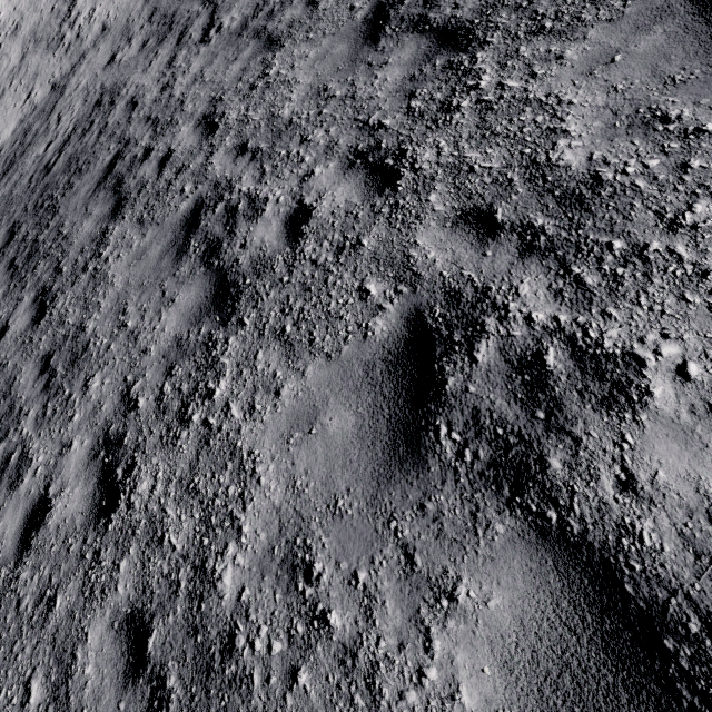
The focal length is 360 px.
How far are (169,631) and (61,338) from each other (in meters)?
4.42

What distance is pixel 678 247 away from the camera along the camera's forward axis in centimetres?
223

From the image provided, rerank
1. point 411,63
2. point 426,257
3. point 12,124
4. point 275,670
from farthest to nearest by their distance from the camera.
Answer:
point 12,124, point 411,63, point 426,257, point 275,670

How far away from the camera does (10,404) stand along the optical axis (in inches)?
191

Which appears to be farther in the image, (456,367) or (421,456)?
(456,367)

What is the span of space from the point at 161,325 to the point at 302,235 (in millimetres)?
1977

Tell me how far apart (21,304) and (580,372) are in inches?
326

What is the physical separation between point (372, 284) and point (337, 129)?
8.54ft

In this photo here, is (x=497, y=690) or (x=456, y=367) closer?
(x=497, y=690)

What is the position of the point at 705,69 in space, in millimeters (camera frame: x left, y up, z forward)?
(-2659, 2177, 2705)

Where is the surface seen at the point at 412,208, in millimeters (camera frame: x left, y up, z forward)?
(-524, 1376, 3322)

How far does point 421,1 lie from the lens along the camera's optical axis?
5.00m

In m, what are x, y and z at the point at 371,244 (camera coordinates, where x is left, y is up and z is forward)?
(-0.14, 1.05, 3.34)

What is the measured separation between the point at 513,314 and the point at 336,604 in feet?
7.17

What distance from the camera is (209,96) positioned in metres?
6.73

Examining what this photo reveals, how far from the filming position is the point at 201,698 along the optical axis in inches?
87.7

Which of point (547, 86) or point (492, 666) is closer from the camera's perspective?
point (492, 666)

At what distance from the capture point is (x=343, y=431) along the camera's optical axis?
2625 mm

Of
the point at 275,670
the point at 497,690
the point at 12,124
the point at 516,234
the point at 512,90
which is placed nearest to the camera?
the point at 497,690

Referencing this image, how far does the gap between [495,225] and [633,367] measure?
146 cm

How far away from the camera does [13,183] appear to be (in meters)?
10.0

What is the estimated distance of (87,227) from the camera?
6.47 m

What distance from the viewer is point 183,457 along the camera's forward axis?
3158 millimetres
